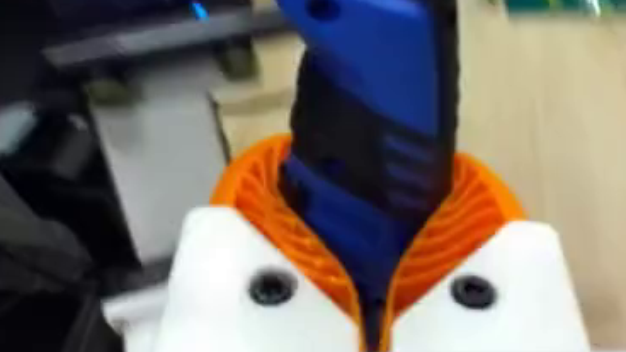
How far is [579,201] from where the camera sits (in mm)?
555

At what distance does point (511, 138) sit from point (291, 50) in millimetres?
306

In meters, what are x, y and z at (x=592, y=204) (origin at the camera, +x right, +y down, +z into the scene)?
(0.252, 0.026, 0.549)

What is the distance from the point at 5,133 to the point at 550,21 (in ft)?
1.881

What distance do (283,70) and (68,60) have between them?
0.475 meters

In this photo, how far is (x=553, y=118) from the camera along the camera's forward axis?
0.616m

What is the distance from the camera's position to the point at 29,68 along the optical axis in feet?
5.272

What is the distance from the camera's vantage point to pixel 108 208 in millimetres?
418

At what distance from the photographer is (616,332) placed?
0.479 metres

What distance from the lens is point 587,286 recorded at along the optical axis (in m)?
0.506

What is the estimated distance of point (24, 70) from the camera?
63.40 inches

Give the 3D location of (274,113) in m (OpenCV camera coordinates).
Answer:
(-0.044, -0.073, 0.717)

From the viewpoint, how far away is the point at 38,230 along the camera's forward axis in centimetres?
47.3

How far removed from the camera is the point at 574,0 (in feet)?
2.323

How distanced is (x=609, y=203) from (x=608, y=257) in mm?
56

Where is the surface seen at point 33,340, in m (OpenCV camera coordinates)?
(-0.693, 0.407, 1.635)
